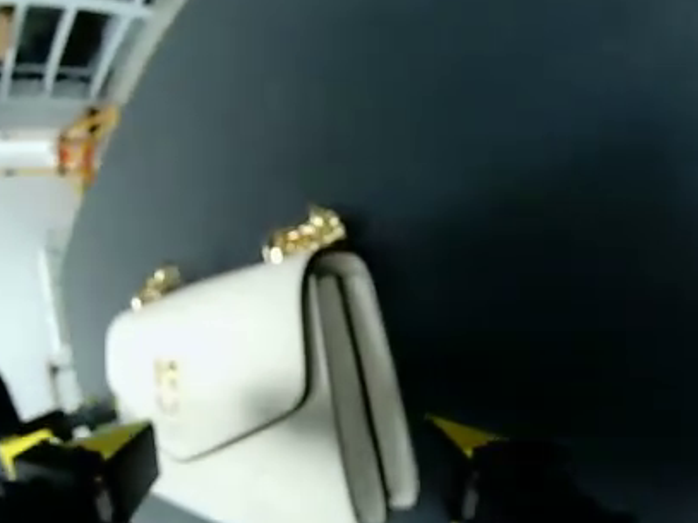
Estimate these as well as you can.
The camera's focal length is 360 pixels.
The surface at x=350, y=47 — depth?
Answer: About 16.6 centimetres.
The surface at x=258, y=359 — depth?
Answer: About 12.8 centimetres.
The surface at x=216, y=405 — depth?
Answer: About 14.1 centimetres.
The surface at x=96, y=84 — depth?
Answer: About 249.3 centimetres.
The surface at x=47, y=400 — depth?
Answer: About 167.0 centimetres.
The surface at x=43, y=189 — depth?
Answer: About 213.5 centimetres.
